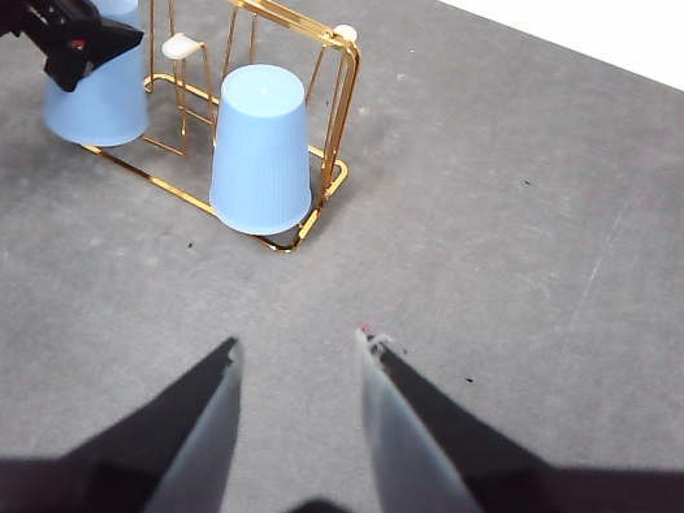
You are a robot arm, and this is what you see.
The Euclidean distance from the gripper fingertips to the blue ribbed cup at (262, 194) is 0.295 m.
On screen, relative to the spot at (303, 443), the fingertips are higher.
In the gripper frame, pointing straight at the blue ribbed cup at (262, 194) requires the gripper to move down.
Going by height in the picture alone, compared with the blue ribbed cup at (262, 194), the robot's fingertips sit lower.
